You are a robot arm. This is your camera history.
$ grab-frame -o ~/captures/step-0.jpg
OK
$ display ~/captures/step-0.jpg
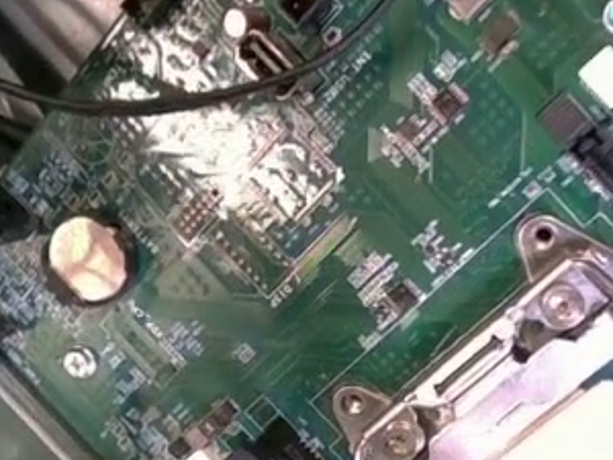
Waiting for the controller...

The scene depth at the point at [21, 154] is 19.7cm.
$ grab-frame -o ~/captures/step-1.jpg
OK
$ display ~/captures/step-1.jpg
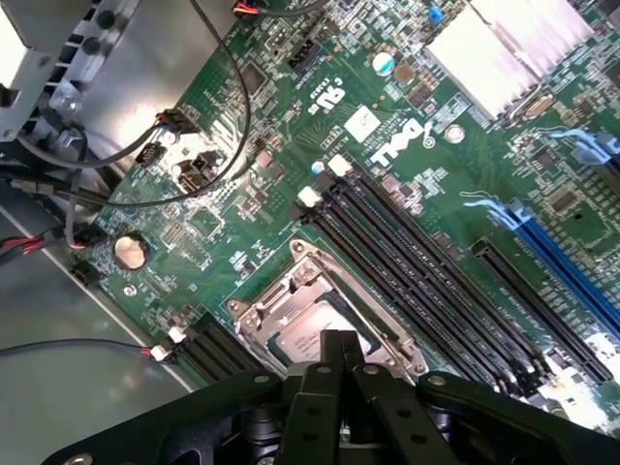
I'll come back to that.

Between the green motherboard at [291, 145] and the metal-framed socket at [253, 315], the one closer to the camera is the green motherboard.
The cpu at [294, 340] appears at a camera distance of 21.2cm.
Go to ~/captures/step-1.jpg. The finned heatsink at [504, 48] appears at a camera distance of 14.8cm.
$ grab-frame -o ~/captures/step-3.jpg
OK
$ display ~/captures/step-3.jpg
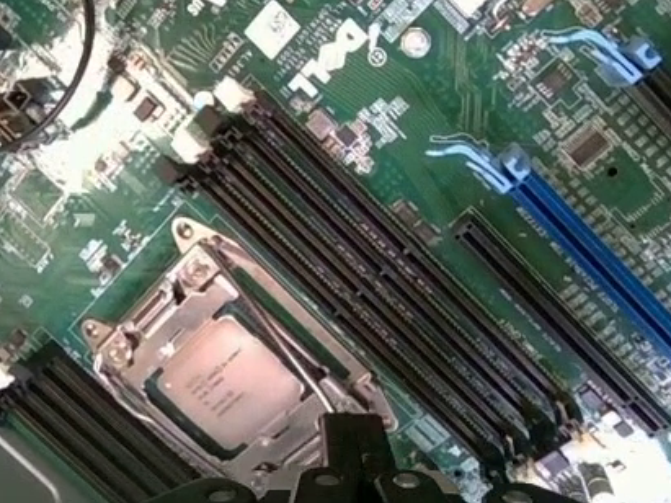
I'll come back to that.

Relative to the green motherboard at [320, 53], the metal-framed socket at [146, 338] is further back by 3.4cm.
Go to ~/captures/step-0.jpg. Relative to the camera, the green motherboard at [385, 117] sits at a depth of 16.8cm.
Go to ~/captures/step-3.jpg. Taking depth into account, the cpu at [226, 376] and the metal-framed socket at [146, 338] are 3.1cm apart.
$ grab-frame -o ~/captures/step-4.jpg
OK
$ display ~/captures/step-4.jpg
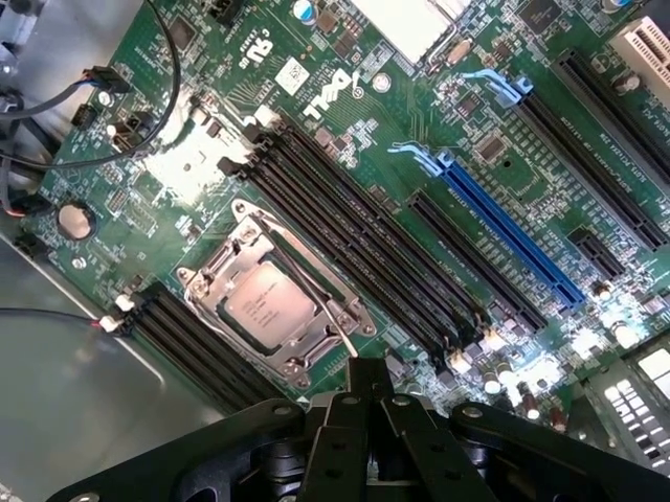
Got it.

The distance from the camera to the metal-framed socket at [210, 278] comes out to 23.0cm.
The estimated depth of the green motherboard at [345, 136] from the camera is 19.3cm.
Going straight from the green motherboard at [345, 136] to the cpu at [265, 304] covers 9.8cm.
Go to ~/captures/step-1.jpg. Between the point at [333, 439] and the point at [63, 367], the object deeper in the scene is the point at [63, 367].
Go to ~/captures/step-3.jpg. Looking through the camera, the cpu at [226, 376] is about 21.8cm away.
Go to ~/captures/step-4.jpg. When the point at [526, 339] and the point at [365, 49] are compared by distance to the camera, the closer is the point at [365, 49].
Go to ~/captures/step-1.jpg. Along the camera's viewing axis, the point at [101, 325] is 22.8cm out.
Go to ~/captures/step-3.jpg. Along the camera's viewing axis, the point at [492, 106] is 18.5cm out.
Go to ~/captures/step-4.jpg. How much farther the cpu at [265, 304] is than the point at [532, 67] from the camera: 5.4cm.
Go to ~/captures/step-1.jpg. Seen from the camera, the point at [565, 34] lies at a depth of 14.3cm.
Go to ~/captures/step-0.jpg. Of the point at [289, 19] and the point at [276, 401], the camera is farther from the point at [276, 401].
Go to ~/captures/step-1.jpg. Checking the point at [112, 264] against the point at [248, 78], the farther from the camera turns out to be the point at [112, 264].
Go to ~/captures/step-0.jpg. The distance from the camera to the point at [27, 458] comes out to 19.2cm.
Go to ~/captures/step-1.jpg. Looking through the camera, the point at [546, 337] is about 18.8cm away.
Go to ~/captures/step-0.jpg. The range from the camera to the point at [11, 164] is 19.8cm.
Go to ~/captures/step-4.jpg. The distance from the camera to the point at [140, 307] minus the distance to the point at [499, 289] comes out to 3.9cm.
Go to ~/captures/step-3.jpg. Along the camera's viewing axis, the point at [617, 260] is 18.6cm out.
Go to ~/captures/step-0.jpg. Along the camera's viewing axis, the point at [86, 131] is 19.0cm out.
